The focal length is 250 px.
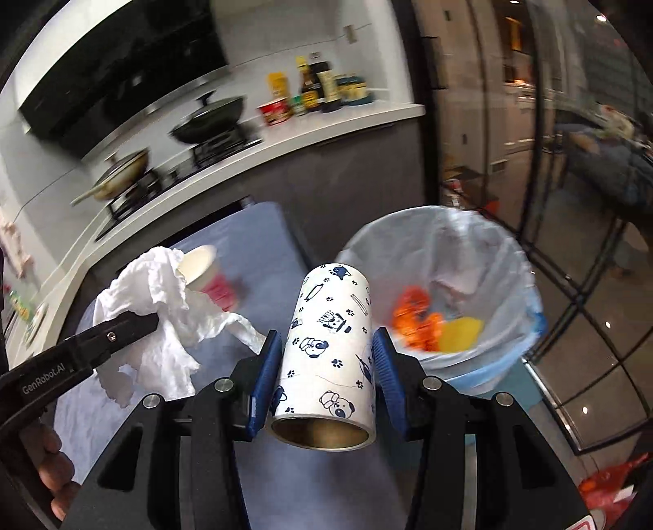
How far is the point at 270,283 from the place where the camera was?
1.093ft

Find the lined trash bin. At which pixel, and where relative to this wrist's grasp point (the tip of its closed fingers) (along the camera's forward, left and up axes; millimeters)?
(506, 261), offset (141, -232, 53)

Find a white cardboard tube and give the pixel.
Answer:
[331, 338]

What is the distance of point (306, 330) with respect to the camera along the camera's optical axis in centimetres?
11.0

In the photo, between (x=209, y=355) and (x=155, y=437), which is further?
(x=209, y=355)

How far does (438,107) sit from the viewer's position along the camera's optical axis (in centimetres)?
71.6

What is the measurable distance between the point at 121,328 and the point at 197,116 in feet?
2.65

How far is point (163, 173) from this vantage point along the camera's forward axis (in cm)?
96.9

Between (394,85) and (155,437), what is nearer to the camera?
(155,437)

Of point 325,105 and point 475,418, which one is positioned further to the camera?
point 325,105

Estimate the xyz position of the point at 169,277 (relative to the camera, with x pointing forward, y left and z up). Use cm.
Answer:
(12.4, 9.1, -0.2)

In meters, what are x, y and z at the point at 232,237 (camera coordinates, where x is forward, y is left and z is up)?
(0.448, 0.178, 0.068)

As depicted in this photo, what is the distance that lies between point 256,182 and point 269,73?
2.309 feet

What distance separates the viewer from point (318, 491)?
0.15 metres

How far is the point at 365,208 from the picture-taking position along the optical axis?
90.1cm

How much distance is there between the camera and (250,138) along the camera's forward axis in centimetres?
81.5

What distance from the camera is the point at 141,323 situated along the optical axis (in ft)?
0.37

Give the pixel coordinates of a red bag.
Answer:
(612, 481)

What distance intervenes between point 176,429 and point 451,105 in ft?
3.27

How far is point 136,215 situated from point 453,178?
3.817 feet
